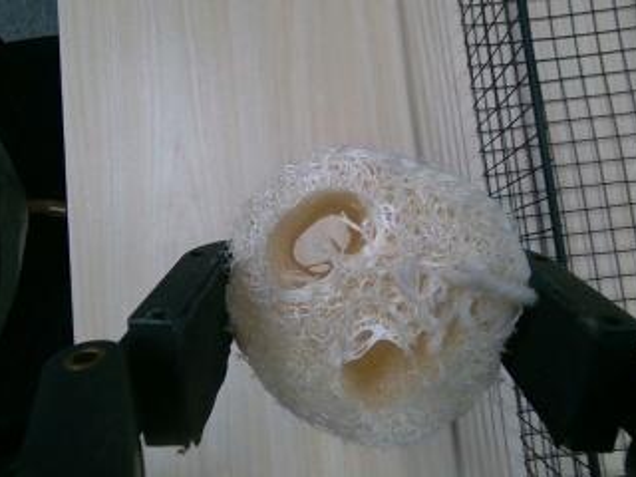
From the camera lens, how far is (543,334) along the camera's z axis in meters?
0.078

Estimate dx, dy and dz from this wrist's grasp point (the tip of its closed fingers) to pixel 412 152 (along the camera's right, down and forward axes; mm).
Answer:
(46, -57, 139)

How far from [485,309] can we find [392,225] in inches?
0.94

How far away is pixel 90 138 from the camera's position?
26.1 cm

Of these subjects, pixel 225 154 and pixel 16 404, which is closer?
pixel 225 154

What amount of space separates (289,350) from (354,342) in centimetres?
1.3

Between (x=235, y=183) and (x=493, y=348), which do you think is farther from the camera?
(x=235, y=183)

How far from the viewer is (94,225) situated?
0.255 meters

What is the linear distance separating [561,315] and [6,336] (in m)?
0.389

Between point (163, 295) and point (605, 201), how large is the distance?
255 millimetres

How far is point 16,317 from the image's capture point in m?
0.338

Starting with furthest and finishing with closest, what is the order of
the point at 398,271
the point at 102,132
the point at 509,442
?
the point at 102,132, the point at 509,442, the point at 398,271

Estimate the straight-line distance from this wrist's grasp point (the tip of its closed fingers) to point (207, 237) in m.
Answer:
0.157

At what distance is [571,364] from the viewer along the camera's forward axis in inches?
2.78

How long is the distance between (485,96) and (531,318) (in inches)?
8.12

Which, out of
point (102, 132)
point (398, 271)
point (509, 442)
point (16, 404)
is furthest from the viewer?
point (16, 404)

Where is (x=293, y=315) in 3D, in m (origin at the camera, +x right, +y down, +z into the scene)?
(-0.005, 0.015, 0.082)

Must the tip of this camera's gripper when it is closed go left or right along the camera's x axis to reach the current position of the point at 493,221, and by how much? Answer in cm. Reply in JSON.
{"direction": "right", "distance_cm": 2.4}

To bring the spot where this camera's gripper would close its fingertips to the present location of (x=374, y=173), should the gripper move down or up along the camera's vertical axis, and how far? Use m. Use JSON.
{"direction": "up", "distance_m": 0.019}

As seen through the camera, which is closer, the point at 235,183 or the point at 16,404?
the point at 235,183

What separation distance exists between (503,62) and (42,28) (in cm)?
97.8

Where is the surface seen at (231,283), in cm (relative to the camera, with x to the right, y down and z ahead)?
(-1.8, 0.9, 8.8)

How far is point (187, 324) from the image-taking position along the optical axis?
7.0 centimetres

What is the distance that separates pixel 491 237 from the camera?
0.080 metres

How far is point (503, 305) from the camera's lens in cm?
8.2

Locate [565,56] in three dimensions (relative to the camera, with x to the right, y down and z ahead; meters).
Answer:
(0.146, -0.108, 0.253)

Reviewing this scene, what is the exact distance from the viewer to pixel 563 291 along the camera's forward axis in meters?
0.075
